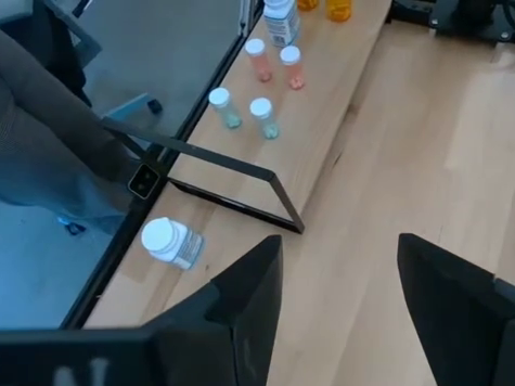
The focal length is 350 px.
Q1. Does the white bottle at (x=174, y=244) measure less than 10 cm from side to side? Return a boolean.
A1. true

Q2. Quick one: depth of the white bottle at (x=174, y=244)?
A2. approximately 41.7 cm

